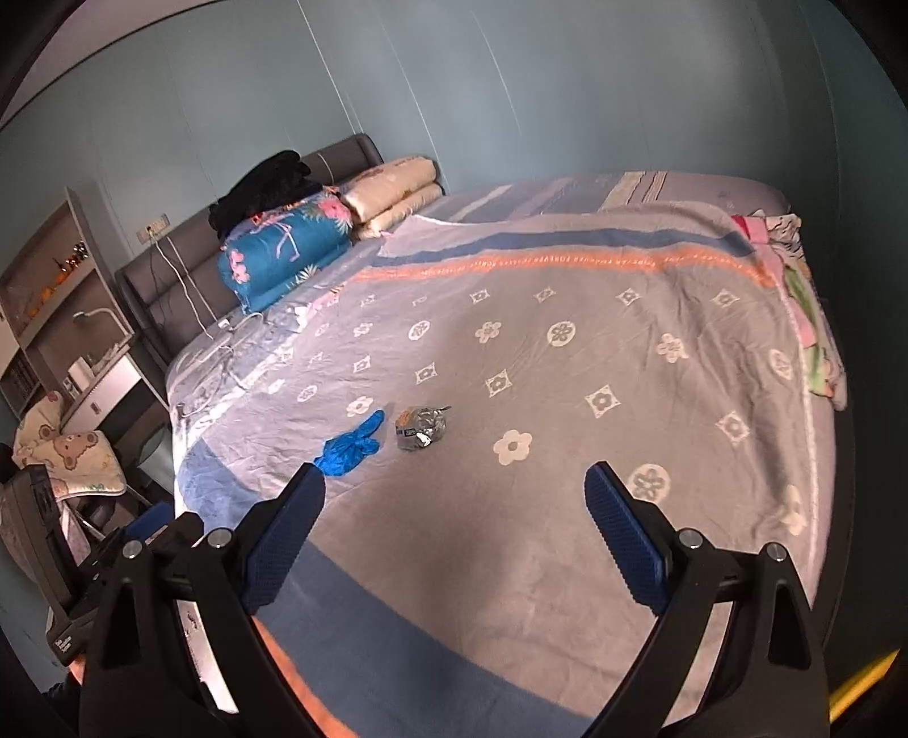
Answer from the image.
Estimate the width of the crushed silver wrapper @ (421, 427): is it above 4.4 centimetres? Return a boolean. True
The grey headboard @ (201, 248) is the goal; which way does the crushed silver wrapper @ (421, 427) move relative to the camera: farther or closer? Farther.
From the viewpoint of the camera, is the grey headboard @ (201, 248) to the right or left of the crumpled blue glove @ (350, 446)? Left.
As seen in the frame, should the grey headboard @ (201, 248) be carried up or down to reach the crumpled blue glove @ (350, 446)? Down.
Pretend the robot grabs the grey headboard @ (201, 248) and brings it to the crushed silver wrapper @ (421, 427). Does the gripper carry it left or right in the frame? Right.
